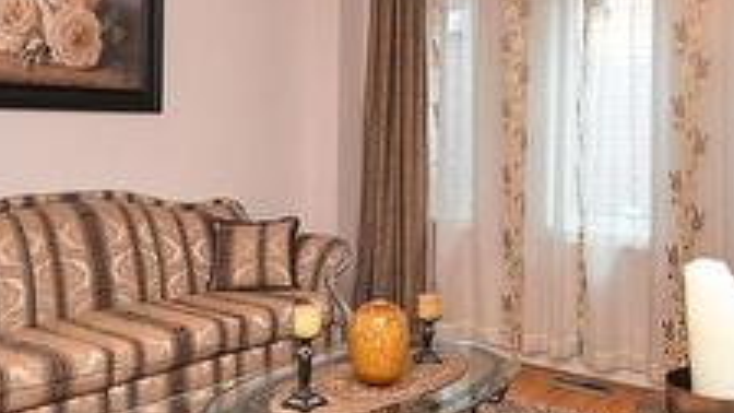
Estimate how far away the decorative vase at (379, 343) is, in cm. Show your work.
Endpoints: (379, 298), (379, 387)
Actual size ≈ 26.0 cm
Size in the image = 387 − 298 = 89 px
Focal length ≈ 780 px
Depth = focal length × actual size ÷ size in the image = 780 × 26.0 ÷ 89 = 227.9 cm
